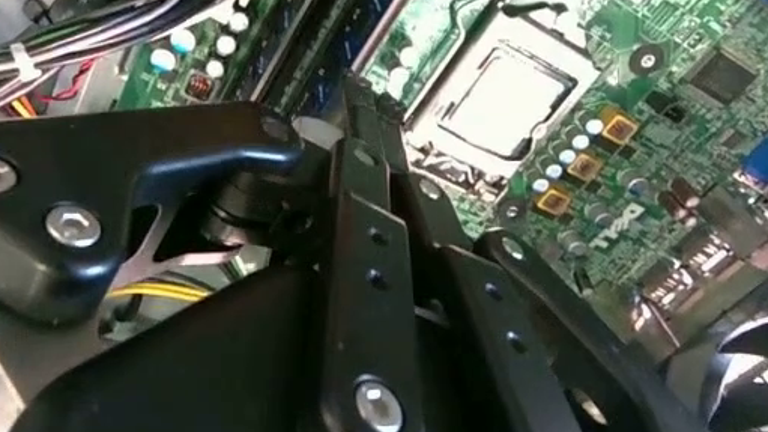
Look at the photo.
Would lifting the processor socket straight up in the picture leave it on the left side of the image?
No.

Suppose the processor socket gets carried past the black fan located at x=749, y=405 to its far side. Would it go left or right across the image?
Right.

